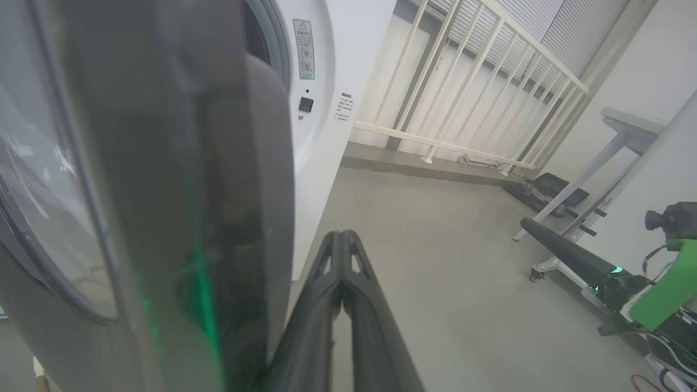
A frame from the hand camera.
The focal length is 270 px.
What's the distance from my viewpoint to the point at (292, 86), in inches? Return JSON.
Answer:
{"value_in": 16.4}
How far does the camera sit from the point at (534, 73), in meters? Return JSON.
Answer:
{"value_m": 1.627}
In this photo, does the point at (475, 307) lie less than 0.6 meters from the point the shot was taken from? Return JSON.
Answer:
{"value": false}
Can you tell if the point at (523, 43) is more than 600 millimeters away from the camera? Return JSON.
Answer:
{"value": true}
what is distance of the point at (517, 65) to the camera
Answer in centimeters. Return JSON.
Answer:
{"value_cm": 153.4}
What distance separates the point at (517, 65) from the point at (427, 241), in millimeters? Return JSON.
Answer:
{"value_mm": 1214}
